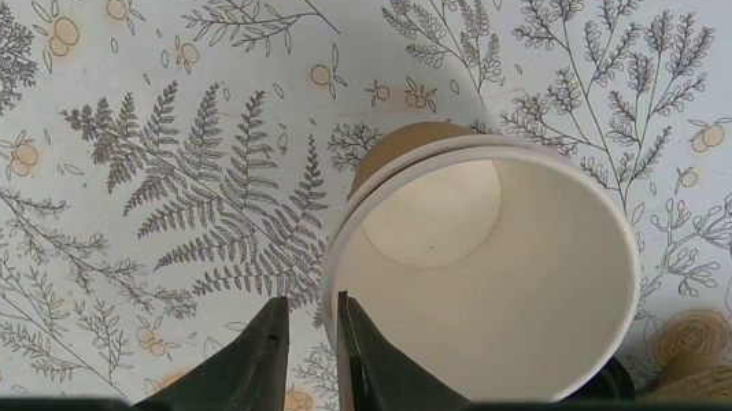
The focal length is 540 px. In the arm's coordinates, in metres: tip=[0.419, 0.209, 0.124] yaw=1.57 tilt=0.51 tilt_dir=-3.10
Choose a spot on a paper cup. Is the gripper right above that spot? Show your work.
Paper cup: at (491, 260)
Spot straight below the gripper: (320, 198)
Error right in the image ≈ 0.074 m
Error up in the image ≈ -0.019 m
Image right, in the arm's axes = (cos(yaw), sin(yaw)) = (cos(1.57), sin(1.57)) = (0.001, 1.000)
Image up, in the arm's axes = (-sin(yaw), cos(yaw)) = (-1.000, 0.001)
Move = error right × image right + error up × image up = 0.074 × (0.001, 1.000) + (-0.019) × (-1.000, 0.001) = (0.019, 0.074) m
Goal = tip + move = (0.419, 0.209) + (0.019, 0.074) = (0.438, 0.283) m
Length of the move = √(0.019² + 0.074²) = 0.076 m
Lined up (within 0.02 m)? 0.076 ≥ 0.02, so no
